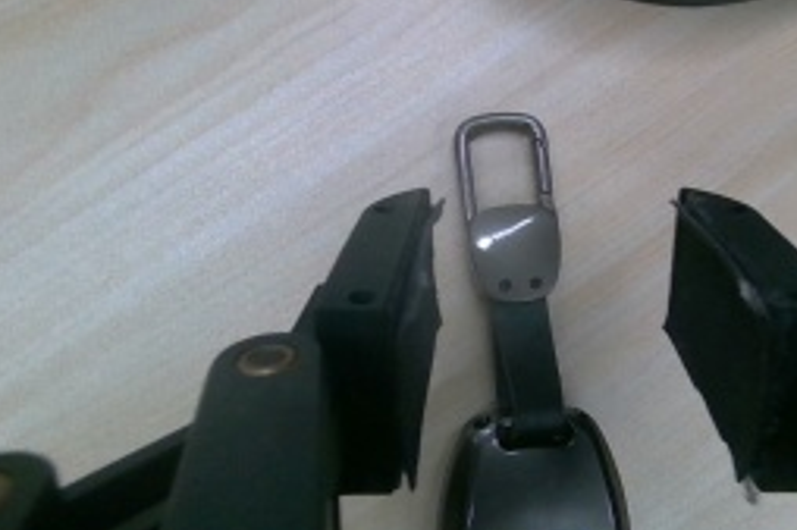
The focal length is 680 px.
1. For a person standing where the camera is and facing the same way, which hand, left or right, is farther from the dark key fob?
Left.
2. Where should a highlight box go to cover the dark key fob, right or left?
Right.
